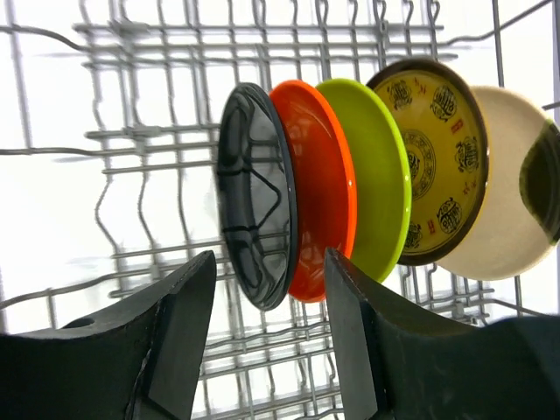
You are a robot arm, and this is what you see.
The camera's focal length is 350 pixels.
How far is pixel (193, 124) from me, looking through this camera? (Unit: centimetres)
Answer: 29.4
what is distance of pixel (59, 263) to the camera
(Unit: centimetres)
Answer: 27.6
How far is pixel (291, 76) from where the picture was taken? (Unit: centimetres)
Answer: 31.1
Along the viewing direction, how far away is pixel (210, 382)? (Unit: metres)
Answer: 0.303
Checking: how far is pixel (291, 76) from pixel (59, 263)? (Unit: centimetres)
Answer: 25.3
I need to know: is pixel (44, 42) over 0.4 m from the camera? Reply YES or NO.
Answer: NO.
